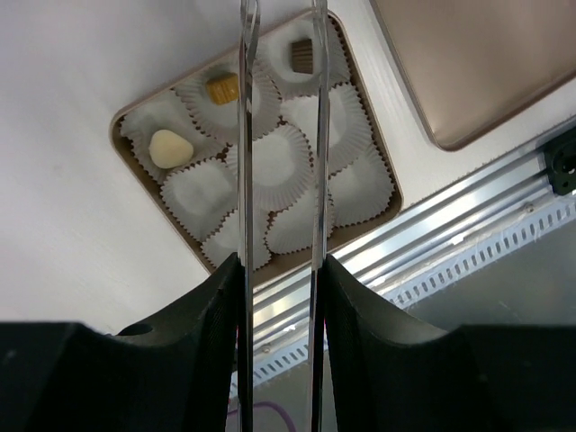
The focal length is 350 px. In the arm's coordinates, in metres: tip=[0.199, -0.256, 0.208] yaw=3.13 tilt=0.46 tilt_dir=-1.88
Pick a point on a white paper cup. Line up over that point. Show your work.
White paper cup: pixel (199, 193)
Going straight down, the gripper lands at: (253, 153)
Error right in the image ≈ -0.051 m
Error up in the image ≈ -0.039 m
Image right, in the arm's axes = (cos(yaw), sin(yaw)) = (cos(3.13), sin(3.13)) = (-1.000, 0.012)
Image up, in the arm's axes = (-sin(yaw), cos(yaw)) = (-0.012, -1.000)
Move = error right * image right + error up * image up = -0.051 * (-1.000, 0.012) + (-0.039) * (-0.012, -1.000) = (0.051, 0.038) m
Target = tip + move = (0.199, -0.256) + (0.051, 0.038) = (0.250, -0.218) m
Distance to move = sqrt(0.051^2 + 0.038^2) = 0.064 m
Lined up to begin with (within 0.02 m)? 0.064 >= 0.02, so no
